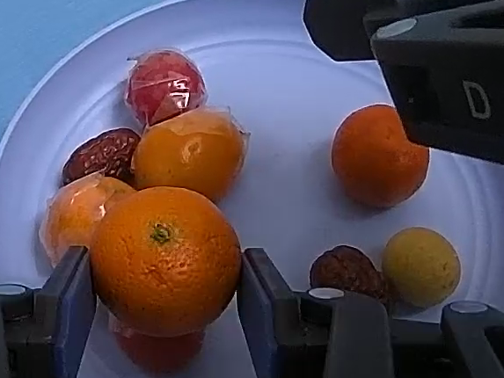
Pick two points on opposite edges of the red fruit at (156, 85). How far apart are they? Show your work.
True span ≈ 3.1 cm
Edge pixels: (124, 99), (198, 69)
Apparent span = √((198 − 124)² + (99 − 69)²) = 80 px
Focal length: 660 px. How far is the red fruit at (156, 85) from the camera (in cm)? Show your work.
Depth = focal length × true span / apparent span = 660 × 3.1 / 80 = 25.6 cm
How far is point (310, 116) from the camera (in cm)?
26.5
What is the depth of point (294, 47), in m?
0.285
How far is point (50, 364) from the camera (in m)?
0.103
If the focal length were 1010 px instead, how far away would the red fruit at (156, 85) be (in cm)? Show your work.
Depth = focal length × true span / apparent span = 1010 × 3.1 / 80 = 39.1 cm
